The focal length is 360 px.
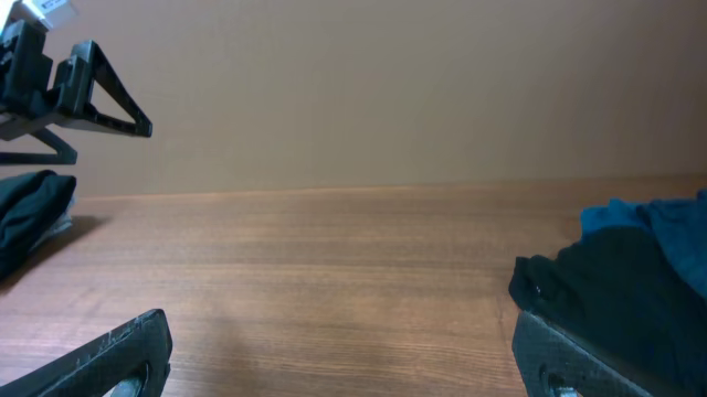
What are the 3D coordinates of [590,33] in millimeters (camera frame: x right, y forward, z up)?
(326, 482, 223)

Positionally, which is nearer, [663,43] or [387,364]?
[387,364]

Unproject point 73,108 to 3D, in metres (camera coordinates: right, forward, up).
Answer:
(-0.178, 0.228, 0.057)

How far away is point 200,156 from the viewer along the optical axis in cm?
66.0

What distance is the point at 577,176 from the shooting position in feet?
1.902

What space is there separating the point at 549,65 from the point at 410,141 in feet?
0.740

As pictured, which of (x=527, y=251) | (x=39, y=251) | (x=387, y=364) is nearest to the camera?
(x=387, y=364)

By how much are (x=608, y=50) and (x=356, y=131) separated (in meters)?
0.373

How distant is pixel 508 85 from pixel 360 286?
371 mm

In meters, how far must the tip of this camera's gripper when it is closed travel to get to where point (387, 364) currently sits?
0.233

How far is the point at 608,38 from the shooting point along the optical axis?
48.2 centimetres

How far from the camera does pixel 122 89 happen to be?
27.8 centimetres

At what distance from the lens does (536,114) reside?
543 millimetres

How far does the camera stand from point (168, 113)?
0.627m

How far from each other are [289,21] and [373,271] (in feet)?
1.253

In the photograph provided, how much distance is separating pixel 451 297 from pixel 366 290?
0.292 ft

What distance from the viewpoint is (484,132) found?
56.8cm

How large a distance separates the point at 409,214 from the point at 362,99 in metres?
0.196

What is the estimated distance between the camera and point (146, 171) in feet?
2.275

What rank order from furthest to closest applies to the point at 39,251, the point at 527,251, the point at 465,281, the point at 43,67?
1. the point at 39,251
2. the point at 527,251
3. the point at 465,281
4. the point at 43,67

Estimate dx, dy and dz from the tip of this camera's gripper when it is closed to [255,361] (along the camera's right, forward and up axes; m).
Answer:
(-0.084, 0.224, -0.112)

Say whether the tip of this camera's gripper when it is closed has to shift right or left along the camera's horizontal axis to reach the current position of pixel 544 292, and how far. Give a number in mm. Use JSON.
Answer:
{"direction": "right", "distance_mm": 177}

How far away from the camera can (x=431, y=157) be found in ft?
1.966

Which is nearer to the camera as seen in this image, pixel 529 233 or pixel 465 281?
pixel 465 281

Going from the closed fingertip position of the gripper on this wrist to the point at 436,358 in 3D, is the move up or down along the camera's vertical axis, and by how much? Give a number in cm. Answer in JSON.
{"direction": "down", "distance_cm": 10.1}

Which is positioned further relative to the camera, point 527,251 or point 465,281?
point 527,251

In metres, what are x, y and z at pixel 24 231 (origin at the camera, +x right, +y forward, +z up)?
(-0.473, 0.516, -0.049)
